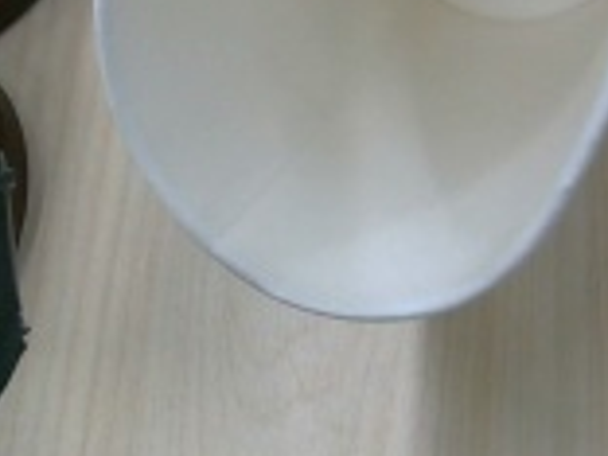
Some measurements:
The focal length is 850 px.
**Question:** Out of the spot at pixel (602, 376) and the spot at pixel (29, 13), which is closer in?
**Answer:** The spot at pixel (602, 376)

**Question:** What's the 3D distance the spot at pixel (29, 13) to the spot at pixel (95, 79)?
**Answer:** 3.5 centimeters

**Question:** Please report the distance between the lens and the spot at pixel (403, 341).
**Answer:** 18.3 centimeters

